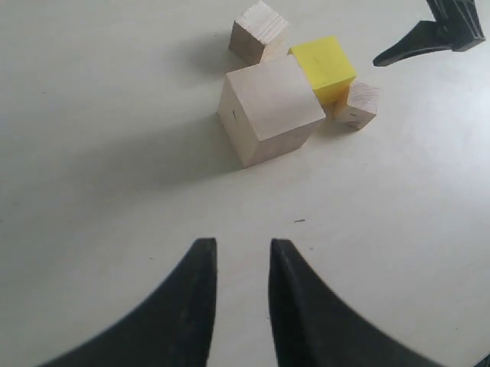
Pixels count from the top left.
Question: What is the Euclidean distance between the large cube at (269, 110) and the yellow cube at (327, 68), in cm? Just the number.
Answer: 10.4

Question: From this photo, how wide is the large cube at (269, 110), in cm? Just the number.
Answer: 10.5

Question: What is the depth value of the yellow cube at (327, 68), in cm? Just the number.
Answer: 42.8

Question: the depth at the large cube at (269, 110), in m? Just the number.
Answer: 0.373

